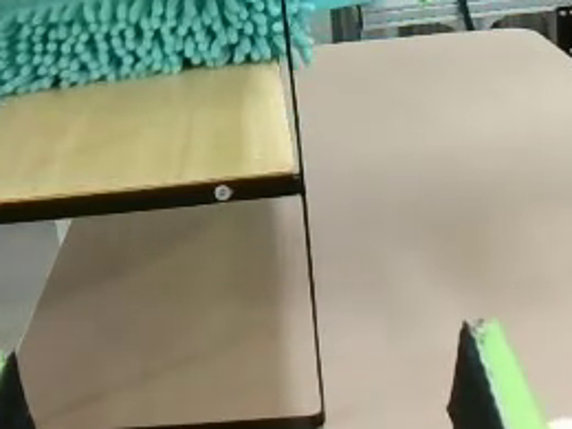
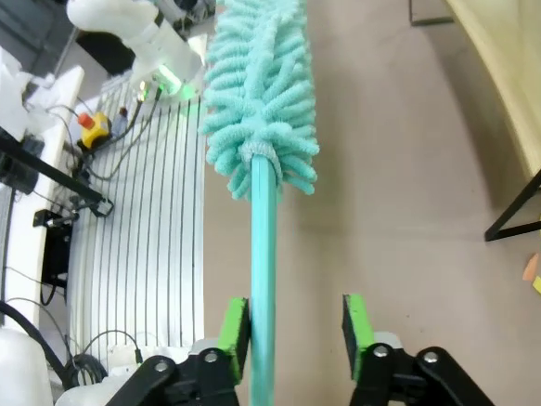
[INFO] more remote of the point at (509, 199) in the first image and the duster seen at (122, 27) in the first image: The point at (509, 199) in the first image
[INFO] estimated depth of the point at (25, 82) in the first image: 52.4 cm
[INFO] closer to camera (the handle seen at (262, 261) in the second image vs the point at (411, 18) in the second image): The handle seen at (262, 261) in the second image
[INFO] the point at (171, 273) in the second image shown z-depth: 65.9 cm
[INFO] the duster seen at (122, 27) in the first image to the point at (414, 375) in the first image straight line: 29.7 cm
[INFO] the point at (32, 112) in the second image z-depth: 78.8 cm
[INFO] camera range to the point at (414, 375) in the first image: 48.2 cm
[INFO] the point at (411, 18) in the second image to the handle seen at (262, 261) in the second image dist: 57.7 cm
